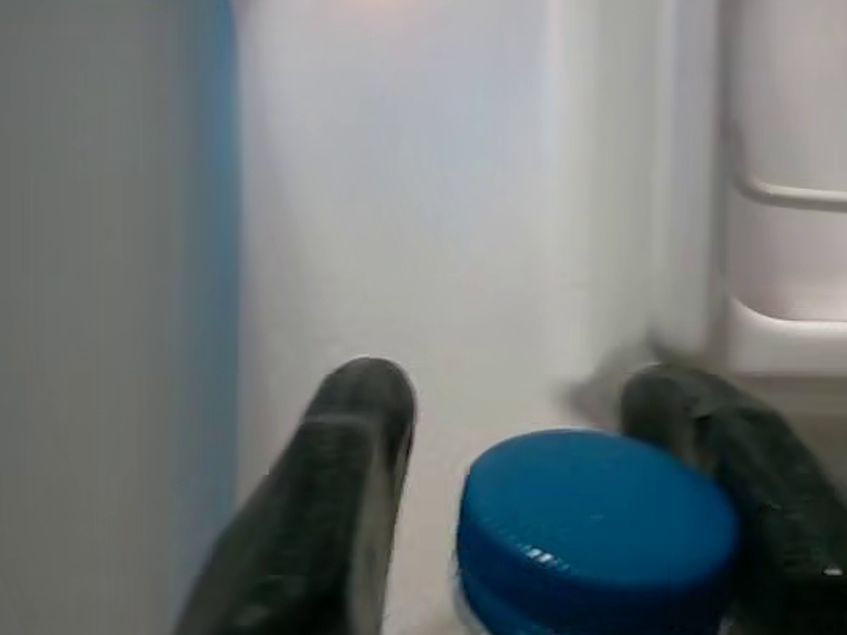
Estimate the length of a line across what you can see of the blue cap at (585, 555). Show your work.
Physical span ≈ 2.8 cm
Edges: (457, 536), (728, 578)
Span in the image = sqrt((728 - 457)^2 + (578 - 536)^2) = 274 px
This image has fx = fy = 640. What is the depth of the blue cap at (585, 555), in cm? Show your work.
Depth = focal length * physical span / span in the image = 640 * 2.8 / 274 = 6.5 cm
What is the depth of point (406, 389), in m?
0.092
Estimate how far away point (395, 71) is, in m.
0.144
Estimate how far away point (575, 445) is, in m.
0.080
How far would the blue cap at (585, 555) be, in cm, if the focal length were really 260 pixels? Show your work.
Depth = focal length * physical span / span in the image = 260 * 2.8 / 274 = 2.7 cm
